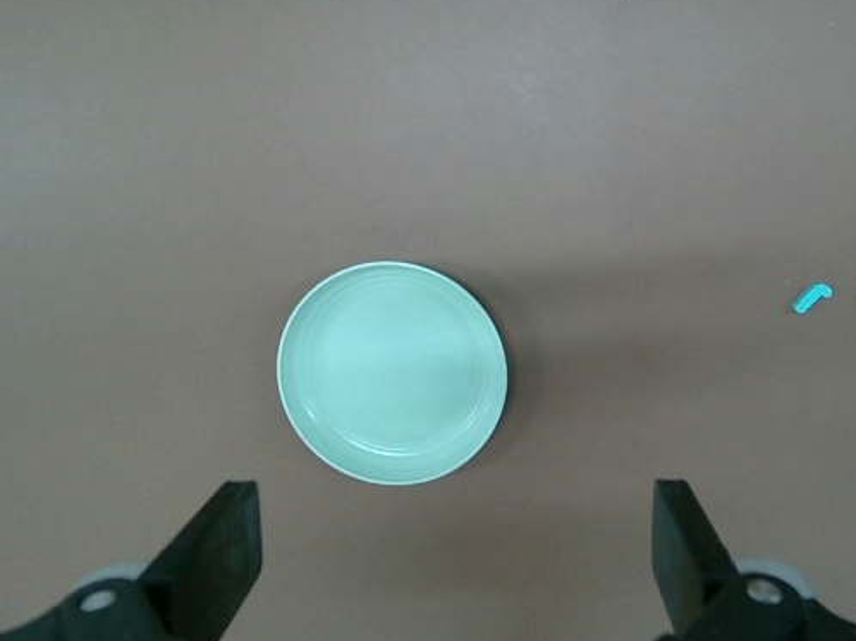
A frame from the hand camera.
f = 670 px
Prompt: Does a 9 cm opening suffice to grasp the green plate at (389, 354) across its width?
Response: No.

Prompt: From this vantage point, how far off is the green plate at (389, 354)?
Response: 58.6 cm.

